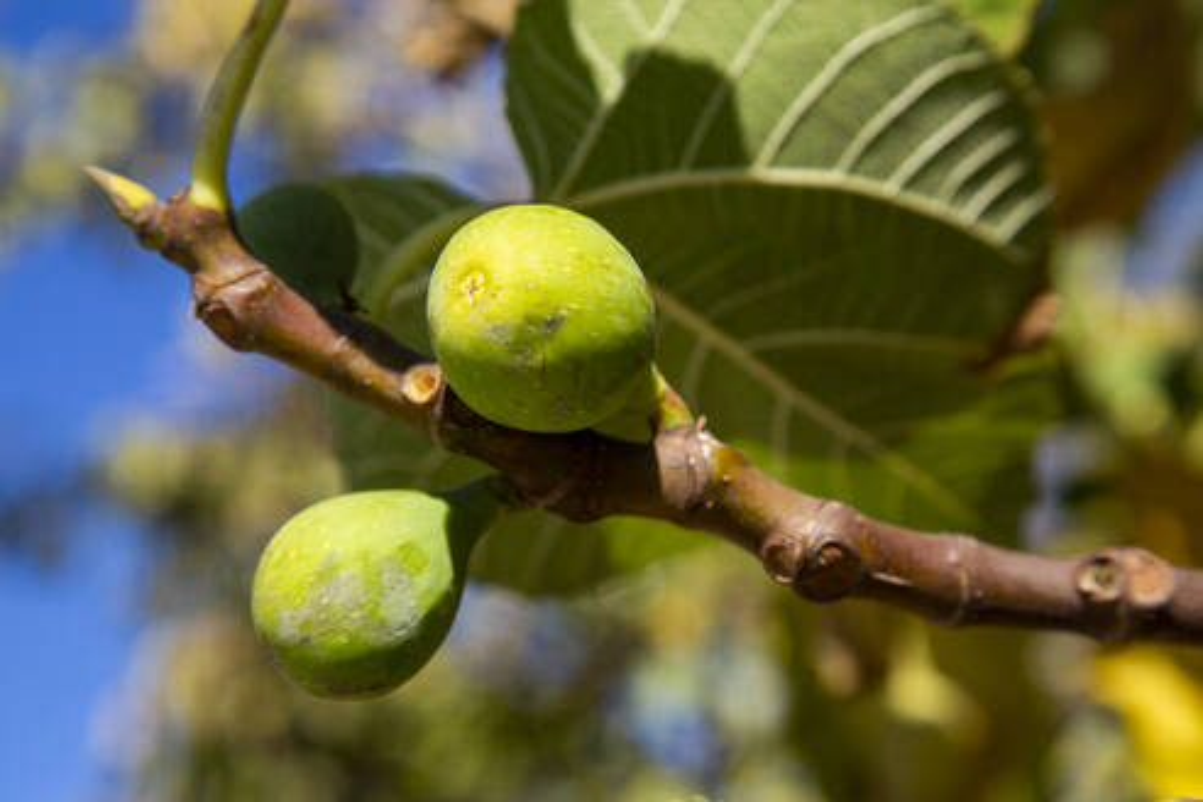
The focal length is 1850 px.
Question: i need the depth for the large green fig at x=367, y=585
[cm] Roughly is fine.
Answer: 32 centimetres

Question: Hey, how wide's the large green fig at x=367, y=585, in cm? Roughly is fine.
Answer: 3 centimetres

